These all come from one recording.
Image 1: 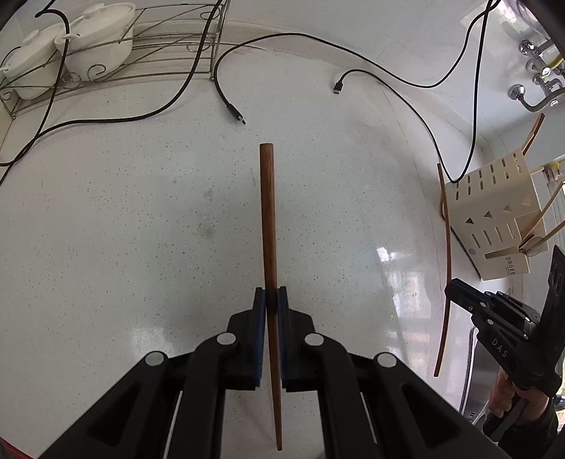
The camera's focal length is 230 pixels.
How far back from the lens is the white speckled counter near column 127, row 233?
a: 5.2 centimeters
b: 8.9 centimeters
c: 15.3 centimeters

c

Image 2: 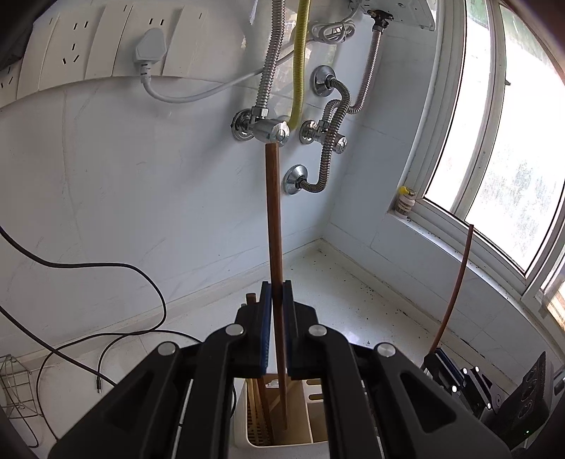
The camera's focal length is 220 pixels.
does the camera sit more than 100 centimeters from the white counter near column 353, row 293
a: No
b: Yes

a

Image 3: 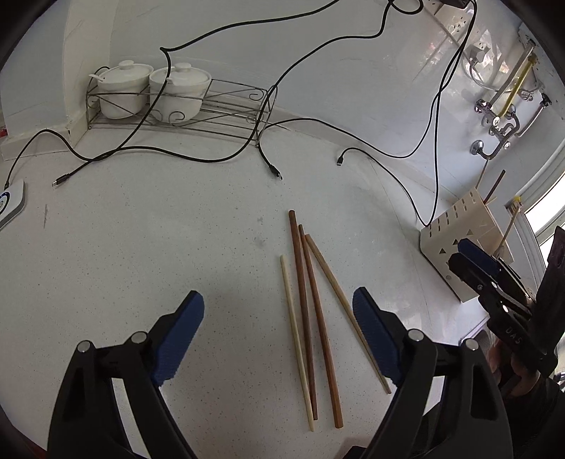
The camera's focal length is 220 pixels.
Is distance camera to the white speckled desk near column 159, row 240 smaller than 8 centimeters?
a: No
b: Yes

a

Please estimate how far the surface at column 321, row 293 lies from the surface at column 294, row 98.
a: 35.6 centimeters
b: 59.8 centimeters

a

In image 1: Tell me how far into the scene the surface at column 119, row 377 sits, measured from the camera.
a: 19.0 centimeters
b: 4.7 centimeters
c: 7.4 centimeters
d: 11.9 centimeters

d

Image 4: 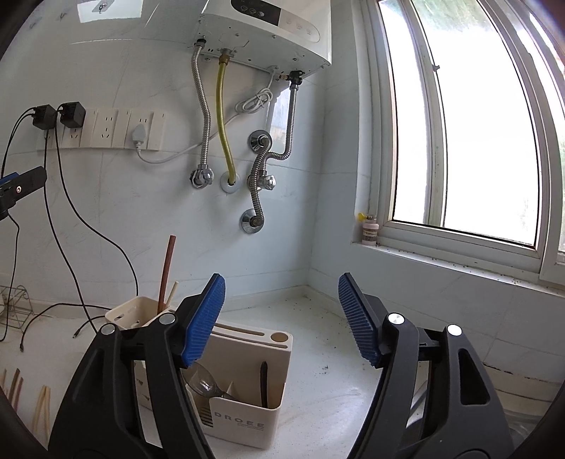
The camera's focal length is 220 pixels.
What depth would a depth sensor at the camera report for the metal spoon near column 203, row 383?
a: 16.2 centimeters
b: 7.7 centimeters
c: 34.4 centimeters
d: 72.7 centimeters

a

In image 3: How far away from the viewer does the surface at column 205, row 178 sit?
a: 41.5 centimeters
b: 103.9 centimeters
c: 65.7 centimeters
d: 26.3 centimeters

d

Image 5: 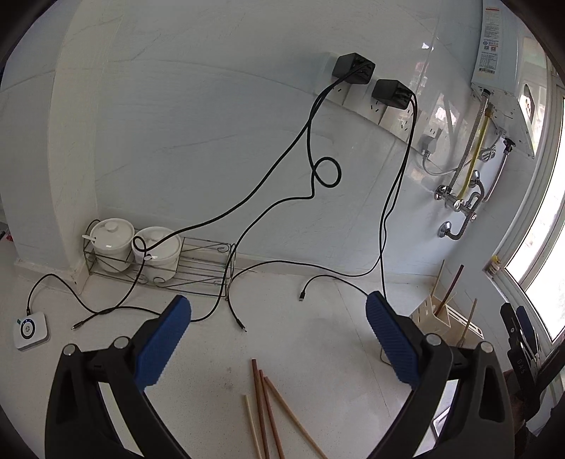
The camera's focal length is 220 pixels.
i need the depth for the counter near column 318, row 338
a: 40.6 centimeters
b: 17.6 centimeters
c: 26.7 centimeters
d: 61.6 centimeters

a

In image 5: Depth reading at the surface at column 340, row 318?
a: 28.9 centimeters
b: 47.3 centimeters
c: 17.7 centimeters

b

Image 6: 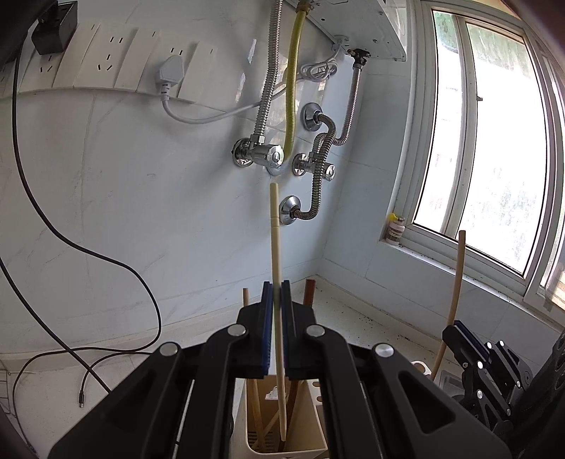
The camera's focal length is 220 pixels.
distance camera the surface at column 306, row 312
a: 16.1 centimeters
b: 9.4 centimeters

b

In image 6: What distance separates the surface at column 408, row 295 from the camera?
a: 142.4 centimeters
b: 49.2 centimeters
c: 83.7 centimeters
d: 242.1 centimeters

b

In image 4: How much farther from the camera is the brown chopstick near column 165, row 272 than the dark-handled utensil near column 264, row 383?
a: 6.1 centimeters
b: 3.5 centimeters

a

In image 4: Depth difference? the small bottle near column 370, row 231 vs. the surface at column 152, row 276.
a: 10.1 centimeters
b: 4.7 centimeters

a

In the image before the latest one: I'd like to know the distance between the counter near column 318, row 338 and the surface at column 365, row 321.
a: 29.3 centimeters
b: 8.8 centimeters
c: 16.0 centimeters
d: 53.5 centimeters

c

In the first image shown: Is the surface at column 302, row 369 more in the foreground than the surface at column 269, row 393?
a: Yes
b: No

a

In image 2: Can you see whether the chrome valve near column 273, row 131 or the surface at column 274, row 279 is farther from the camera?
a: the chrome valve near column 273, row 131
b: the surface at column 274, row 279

a

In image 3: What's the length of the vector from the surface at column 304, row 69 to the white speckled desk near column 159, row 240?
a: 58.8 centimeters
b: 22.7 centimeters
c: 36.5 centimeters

c

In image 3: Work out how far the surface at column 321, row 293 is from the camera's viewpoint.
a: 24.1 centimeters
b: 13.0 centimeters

a

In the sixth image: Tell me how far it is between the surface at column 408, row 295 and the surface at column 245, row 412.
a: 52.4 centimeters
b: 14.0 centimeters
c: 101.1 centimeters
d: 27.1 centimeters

a

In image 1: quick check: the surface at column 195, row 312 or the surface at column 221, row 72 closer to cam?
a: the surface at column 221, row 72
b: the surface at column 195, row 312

b

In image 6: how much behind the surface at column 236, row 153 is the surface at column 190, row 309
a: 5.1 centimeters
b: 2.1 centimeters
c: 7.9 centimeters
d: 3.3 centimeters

a

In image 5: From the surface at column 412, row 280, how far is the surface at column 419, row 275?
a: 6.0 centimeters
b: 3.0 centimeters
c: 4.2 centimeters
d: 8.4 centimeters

c

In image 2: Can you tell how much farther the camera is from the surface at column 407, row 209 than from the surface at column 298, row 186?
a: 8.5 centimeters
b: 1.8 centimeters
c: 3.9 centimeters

a

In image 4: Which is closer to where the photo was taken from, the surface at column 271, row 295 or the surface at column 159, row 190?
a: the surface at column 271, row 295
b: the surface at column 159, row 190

b

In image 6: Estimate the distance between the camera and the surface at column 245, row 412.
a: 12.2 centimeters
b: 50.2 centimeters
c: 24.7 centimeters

a

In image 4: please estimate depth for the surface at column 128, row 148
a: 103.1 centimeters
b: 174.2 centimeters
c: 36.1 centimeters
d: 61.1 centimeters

c

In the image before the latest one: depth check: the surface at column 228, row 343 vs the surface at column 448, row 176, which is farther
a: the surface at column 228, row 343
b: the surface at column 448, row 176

b

